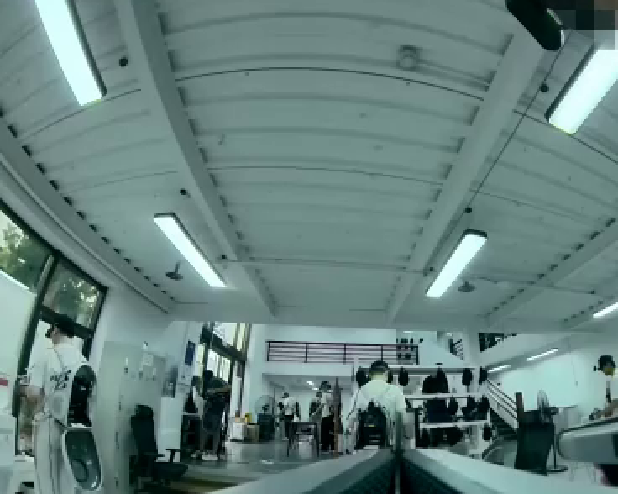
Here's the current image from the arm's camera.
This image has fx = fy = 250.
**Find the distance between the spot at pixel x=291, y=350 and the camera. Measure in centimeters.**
about 478.2 centimeters

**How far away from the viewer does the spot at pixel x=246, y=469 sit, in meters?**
about 2.867 meters

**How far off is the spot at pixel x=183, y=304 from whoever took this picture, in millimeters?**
about 4222 millimeters

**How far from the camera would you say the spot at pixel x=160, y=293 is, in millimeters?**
about 3949 millimeters

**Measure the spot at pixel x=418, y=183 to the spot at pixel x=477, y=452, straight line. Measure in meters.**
about 3.180 meters

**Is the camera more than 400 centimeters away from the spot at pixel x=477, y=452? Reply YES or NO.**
NO

